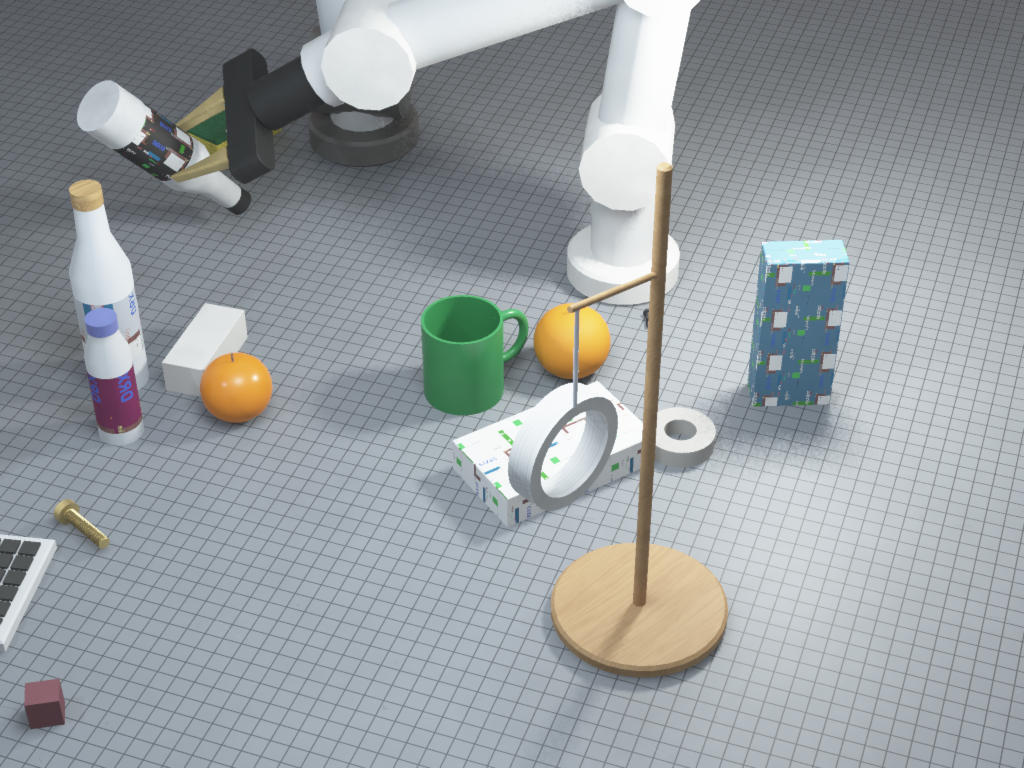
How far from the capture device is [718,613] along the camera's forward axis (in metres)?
1.55

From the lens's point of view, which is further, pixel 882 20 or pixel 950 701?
pixel 882 20

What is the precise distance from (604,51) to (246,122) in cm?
66.3

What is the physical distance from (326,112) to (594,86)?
37.1 centimetres

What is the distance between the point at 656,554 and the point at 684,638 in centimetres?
10.4

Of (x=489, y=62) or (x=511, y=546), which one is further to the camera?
(x=489, y=62)

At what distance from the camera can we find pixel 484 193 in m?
2.10

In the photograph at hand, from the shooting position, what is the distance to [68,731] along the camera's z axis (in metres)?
1.47

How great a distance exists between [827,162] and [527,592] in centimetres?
81.2

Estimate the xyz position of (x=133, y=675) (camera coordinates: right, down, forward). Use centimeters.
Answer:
(-32.3, 24.9, 151.3)

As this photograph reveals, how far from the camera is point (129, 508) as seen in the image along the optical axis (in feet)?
5.50

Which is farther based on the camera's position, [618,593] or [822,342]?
[822,342]

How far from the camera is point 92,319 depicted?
1673 mm

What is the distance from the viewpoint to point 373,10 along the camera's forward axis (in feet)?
5.88

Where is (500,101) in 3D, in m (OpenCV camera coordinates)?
(-0.015, -0.361, 2.269)

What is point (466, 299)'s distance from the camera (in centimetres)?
178.7

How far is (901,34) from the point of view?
7.890 ft
